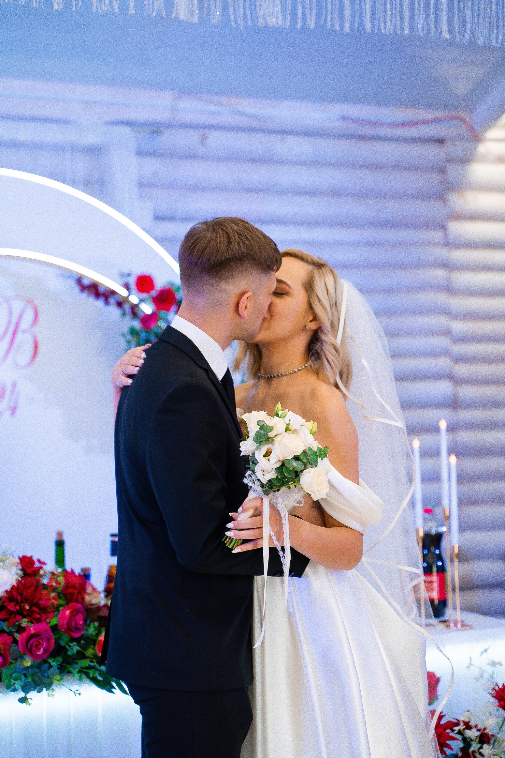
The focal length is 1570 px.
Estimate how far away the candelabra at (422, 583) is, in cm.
458.9
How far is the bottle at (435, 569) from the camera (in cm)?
481.0
